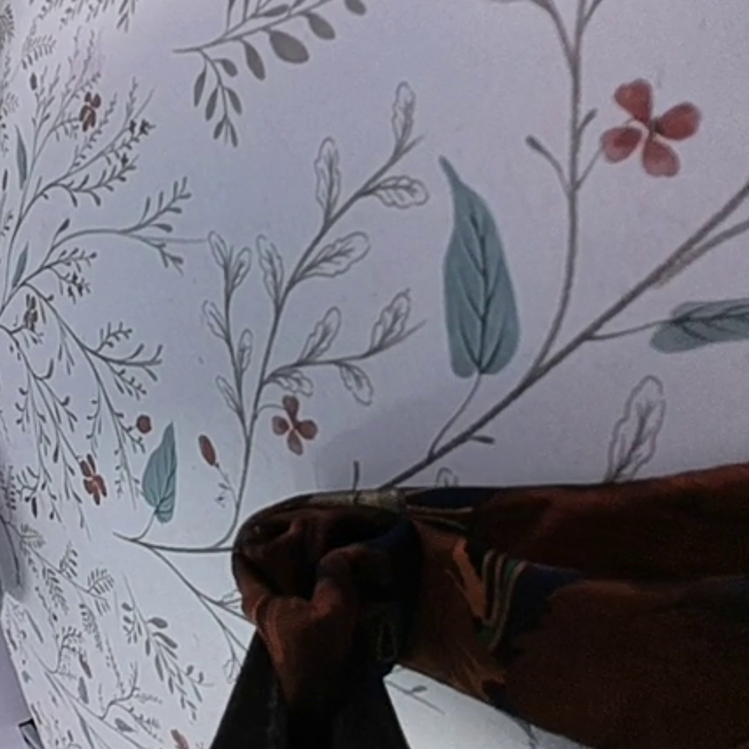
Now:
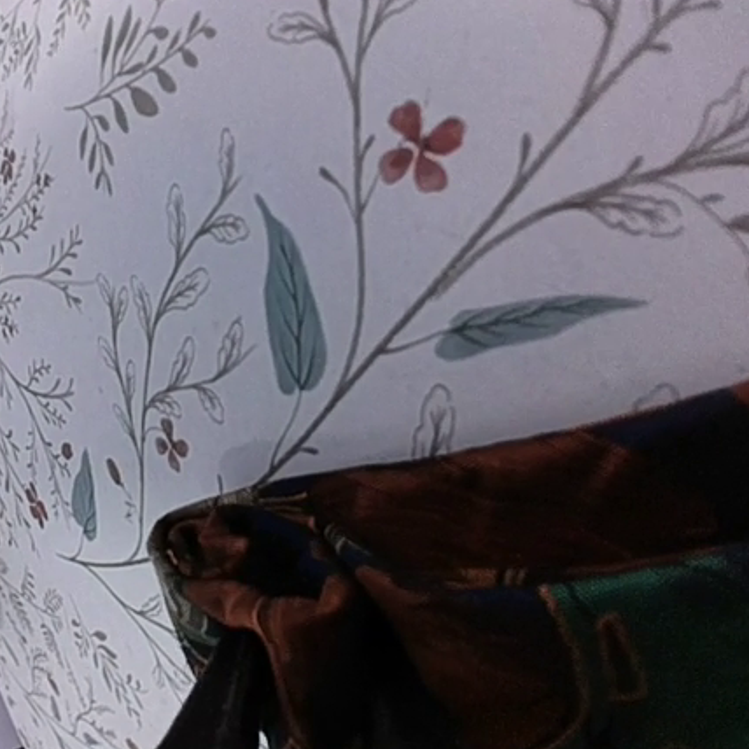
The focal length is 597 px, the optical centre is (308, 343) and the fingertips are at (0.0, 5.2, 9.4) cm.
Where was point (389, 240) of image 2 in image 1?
[607, 221]
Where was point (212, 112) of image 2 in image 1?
[385, 64]
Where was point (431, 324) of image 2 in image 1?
[648, 313]
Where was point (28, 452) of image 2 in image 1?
[90, 422]
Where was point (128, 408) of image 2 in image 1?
[238, 382]
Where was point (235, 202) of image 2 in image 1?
[412, 163]
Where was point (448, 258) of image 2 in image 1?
[674, 247]
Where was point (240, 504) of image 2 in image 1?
[380, 508]
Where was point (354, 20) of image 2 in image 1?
out of view
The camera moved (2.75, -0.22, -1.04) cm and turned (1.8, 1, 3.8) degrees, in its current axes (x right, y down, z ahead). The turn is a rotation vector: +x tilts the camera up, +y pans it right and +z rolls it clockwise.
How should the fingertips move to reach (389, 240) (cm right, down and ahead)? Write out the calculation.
Same point in image 1: (607, 221)
Lens distortion: too large to triangulate
Depth ≈ 8.7 cm
Right of the camera = (x − centre x) × depth / focal length = (389 − 308) × 8.7 / 597 = 1.2 cm
Down from the camera = (y − centre y) × depth / focal length = (240 − 343) × 8.7 / 597 = -1.5 cm
From the fingertips = (right, down, depth) − fingertips = (1.2, -1.5, 8.7) − (0.0, 5.2, 9.4) = (1.2, -6.7, -0.7) cm
Is that point where the fingertips would close? no
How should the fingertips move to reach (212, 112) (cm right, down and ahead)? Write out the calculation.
Same point in image 1: (385, 64)
Lens distortion: large, but it has little effect on this depth
With the camera's turn undone = (385, 64) rotated by (-1.8, -1, -3.8) degrees = (356, 83)
Disparity in x = 356 − 212 = 144 px
Pixels from centre = 356 − 308 = 48 px
Depth = (focal length × move right − pixels from centre × move ahead) / disparity = (597 × 2.75 − 48 × (-1.04)) / 144 = (1641.75 − (-49.92)) / 144 = 1691.67 / 144 = 11.7 cm
Right of the camera ≈ -2.0 cm
Down from the camera ≈ -4.8 cm
From the fingertips = (right, down, depth) − fingertips = (-2.0, -4.8, 11.7) − (0.0, 5.2, 9.4) = (-2.0, -10.0, 2.3) cm
Is that point where the fingertips would close? no
